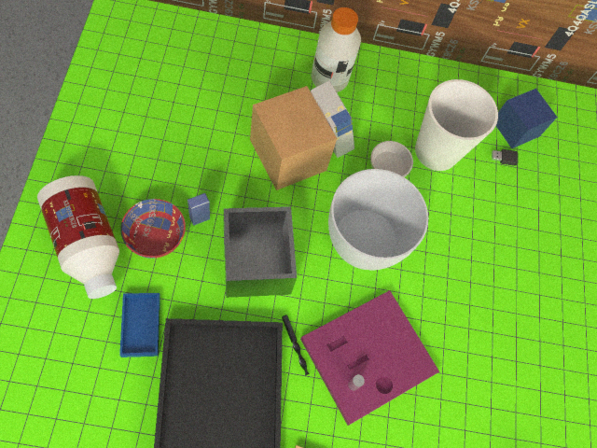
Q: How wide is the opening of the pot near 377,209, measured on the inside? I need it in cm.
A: 10 cm
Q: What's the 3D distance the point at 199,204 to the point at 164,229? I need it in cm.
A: 6 cm
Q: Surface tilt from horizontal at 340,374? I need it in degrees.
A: 0 deg
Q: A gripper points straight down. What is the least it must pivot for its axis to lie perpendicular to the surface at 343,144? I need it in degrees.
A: 90 deg
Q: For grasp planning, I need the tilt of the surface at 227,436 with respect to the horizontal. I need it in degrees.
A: 0 deg
